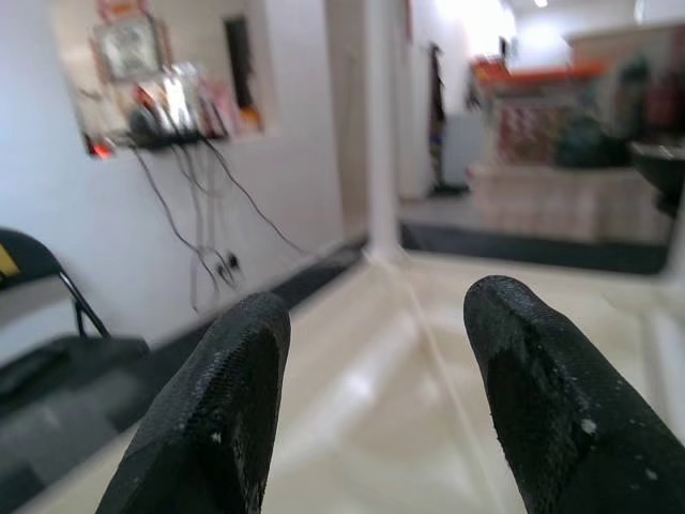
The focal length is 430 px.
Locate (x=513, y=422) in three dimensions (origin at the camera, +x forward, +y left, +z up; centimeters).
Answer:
(7.7, -3.0, -3.0)

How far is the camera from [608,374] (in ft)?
0.213

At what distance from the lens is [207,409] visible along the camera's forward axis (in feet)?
0.203

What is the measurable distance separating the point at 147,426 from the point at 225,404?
0.44 inches

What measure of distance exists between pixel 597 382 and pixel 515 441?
0.021 metres

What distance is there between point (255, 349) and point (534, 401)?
46 mm

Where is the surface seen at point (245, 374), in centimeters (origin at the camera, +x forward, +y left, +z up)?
(7.0, 1.6, -2.0)

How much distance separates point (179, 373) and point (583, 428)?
61 millimetres

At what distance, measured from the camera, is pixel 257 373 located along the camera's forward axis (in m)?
0.075

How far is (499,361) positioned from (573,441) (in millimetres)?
22

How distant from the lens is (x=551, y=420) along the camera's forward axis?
0.214 ft

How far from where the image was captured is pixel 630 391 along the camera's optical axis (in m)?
0.062

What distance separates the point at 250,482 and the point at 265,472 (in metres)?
0.012

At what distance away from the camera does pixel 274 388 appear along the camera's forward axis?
87mm

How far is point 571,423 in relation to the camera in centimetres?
6.2

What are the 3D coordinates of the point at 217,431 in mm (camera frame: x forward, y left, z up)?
(60, 17, -25)

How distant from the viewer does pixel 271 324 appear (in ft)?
0.268

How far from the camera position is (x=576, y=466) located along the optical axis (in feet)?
0.200
